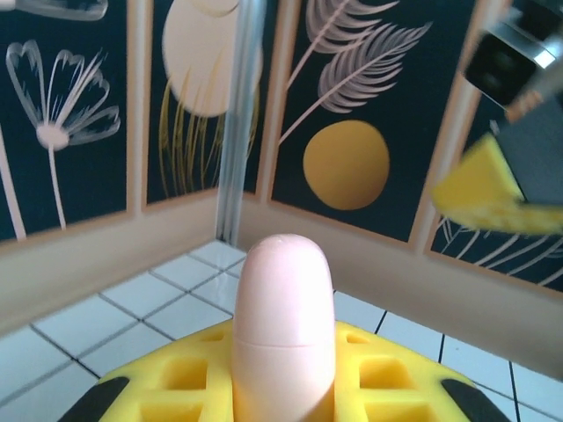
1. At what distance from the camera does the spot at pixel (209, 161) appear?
756 mm or so.
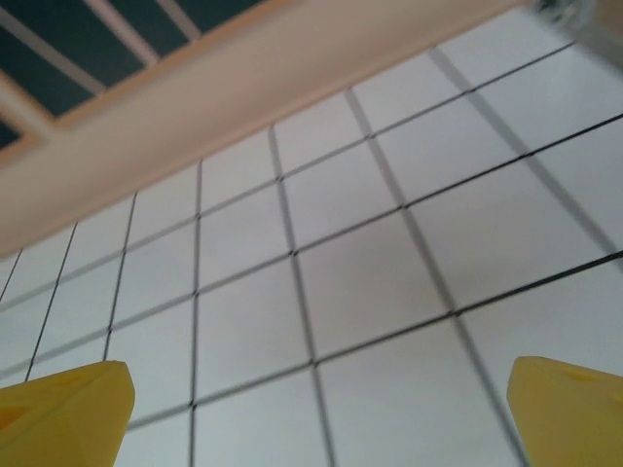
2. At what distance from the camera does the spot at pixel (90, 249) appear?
469 mm or so.
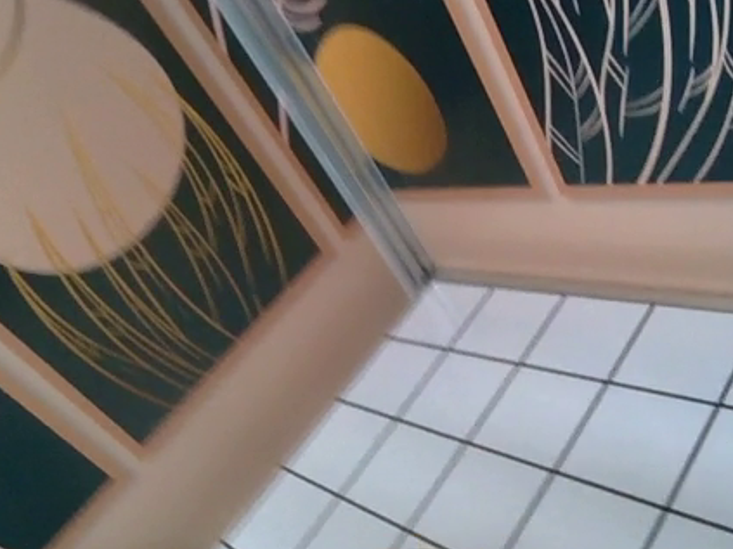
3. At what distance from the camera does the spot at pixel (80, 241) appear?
677 mm or so.
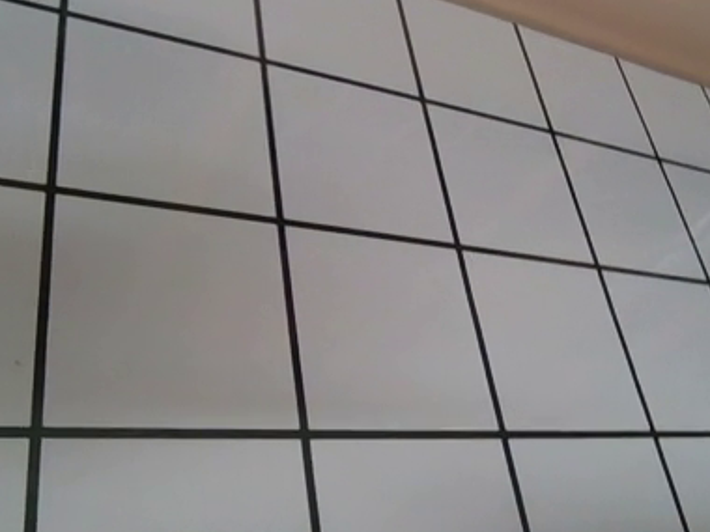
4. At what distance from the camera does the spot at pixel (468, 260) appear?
385 mm or so.
